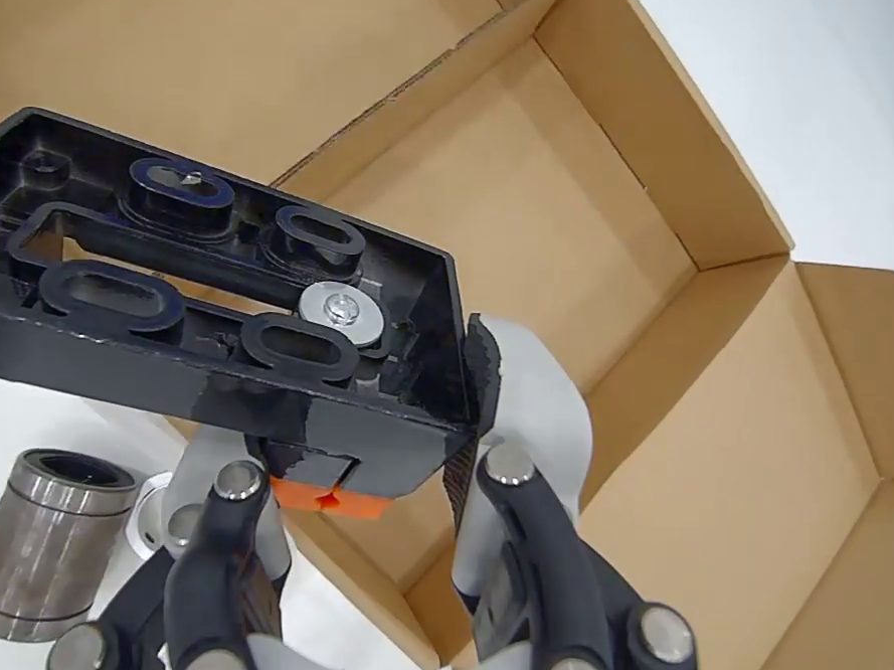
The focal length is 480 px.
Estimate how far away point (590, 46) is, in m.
0.278
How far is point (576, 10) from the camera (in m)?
0.269
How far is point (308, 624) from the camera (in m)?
0.270
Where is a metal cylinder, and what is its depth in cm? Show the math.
Pixel: (60, 511)
Edge pixels: (11, 639), (85, 454)
Apparent span = √((85 - 11)² + (639 - 454)²) = 199 px
Physical span ≈ 8.2 cm
Distance = focal length · physical span / apparent span = 480 · 8.2 / 199 = 19.8 cm
